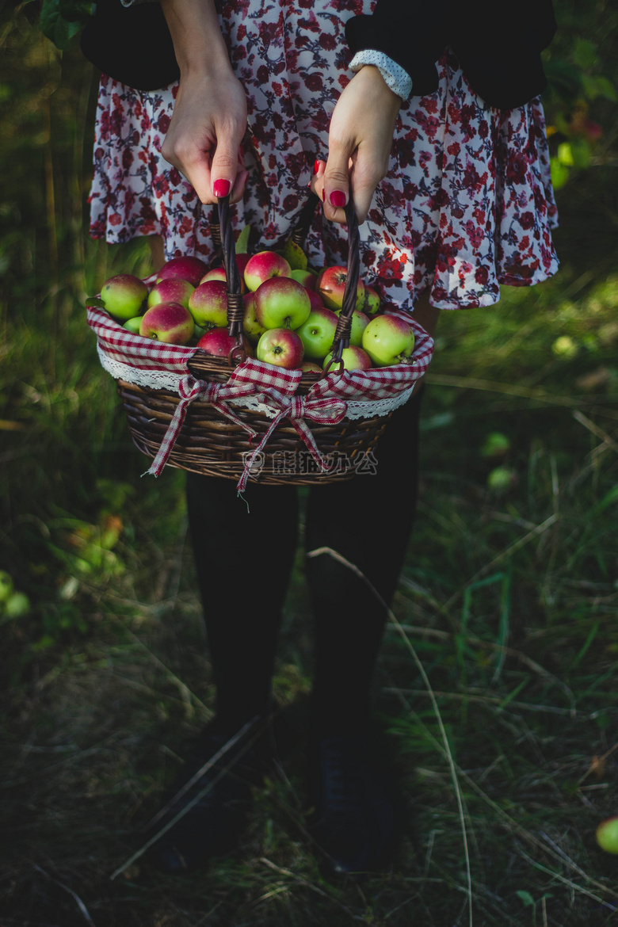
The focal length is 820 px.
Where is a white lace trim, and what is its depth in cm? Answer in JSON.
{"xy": [245, 402], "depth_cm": 84.0}
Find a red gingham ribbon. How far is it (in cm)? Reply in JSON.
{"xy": [205, 396], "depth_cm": 84.4}
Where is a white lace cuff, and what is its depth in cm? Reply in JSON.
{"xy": [386, 70], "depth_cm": 83.4}
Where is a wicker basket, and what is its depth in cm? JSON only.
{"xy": [256, 417], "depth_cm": 84.9}
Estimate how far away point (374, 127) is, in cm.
84.9
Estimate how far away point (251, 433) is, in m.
0.857
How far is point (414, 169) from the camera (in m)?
0.979
